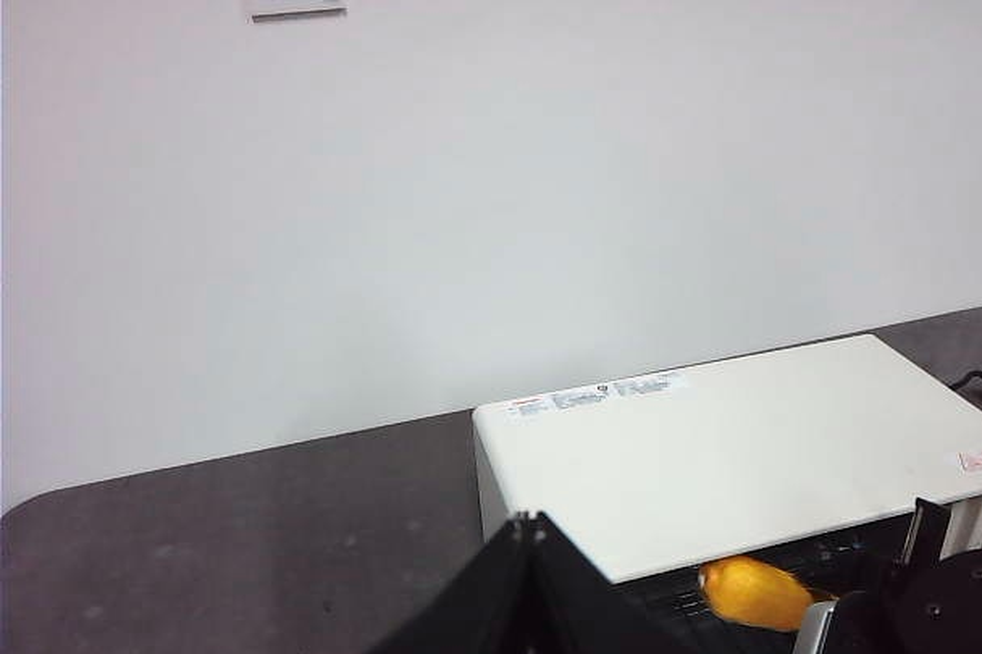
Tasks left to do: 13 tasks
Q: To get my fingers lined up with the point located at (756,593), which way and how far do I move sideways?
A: 13.0 centimeters to the right.
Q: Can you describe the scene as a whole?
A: A white, box-shaped object with printed labels on top sits on a dark surface in front of a plain, pale wall. A rounded yellow-orange item is partly visible beside its front edge. Black parts of what looks like a gripper reach in from the bottom of the view.
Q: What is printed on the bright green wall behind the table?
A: The wall isn't green; it's a plain whitish colour.
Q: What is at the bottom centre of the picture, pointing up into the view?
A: It is the black, pointed tip of what looks like a gripper.
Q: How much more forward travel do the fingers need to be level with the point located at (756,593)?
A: 25.1 centimeters.
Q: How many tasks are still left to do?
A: There are 13 tasks left to do.
